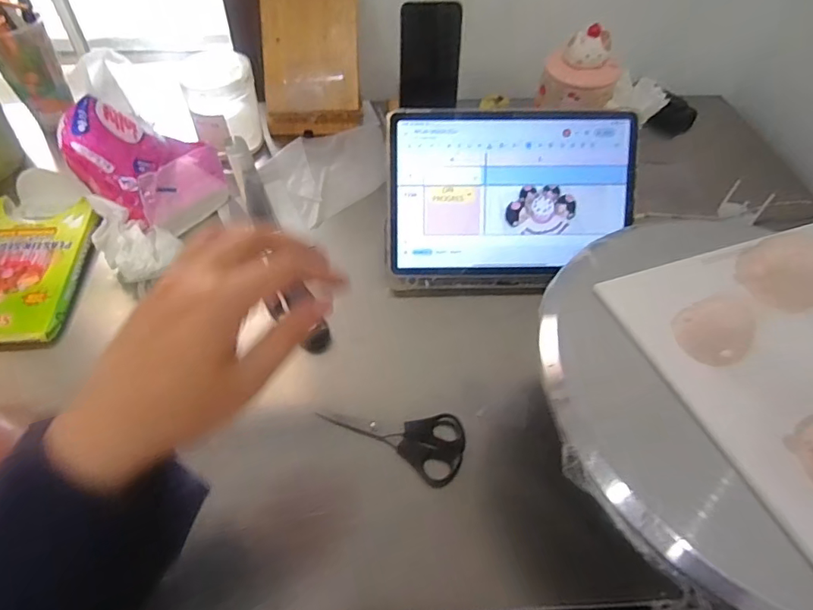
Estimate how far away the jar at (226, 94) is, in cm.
62.6
